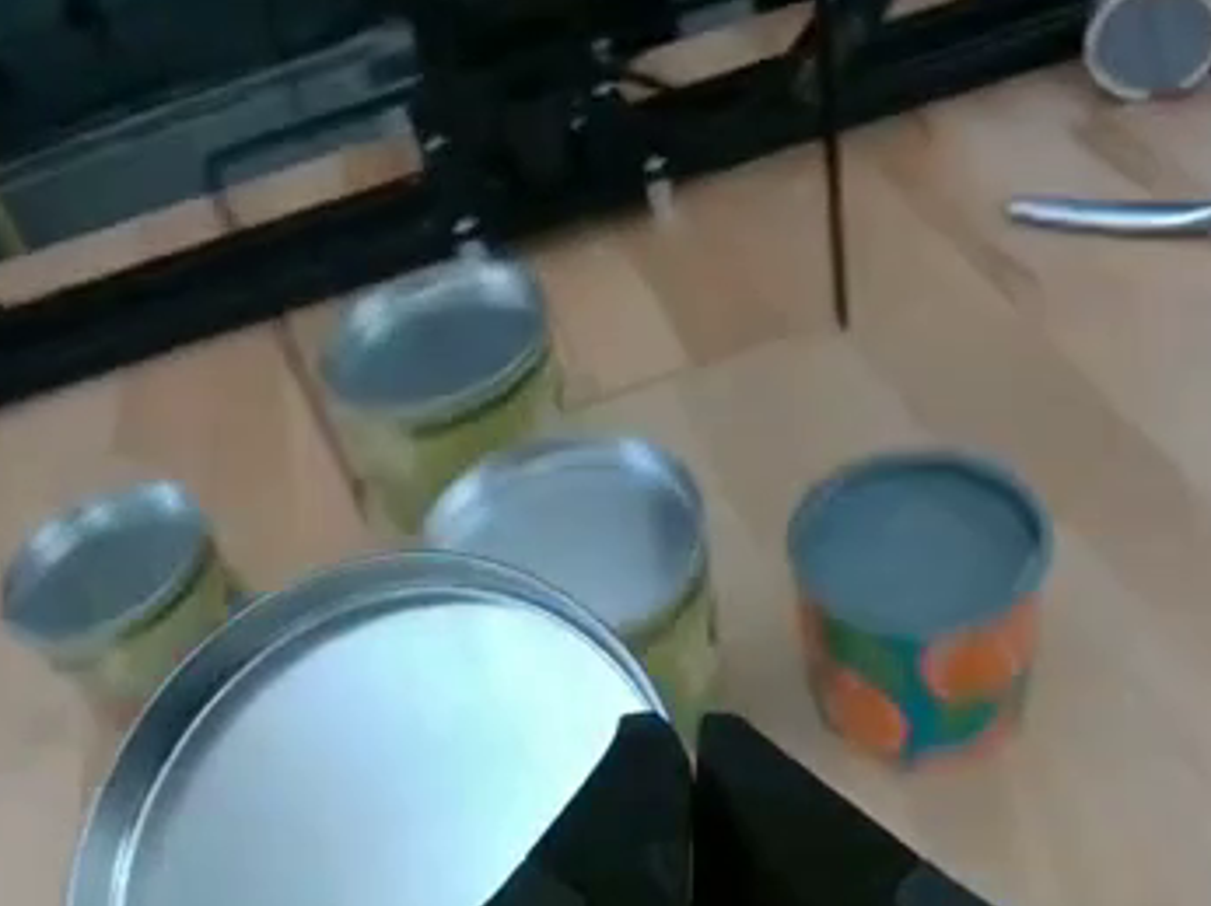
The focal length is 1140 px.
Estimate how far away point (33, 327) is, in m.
0.658
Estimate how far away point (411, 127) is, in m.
0.744
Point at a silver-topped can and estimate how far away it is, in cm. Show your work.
Pixel: (575, 508)
Edge pixels: (495, 459), (716, 624)
Size in the image = sqrt((716 - 495)^2 + (624 - 459)^2) = 276 px
True size: about 6.8 cm
Depth = focal length * true size / size in the image = 1140 * 6.8 / 276 = 28.1 cm
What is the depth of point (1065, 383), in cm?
46.1
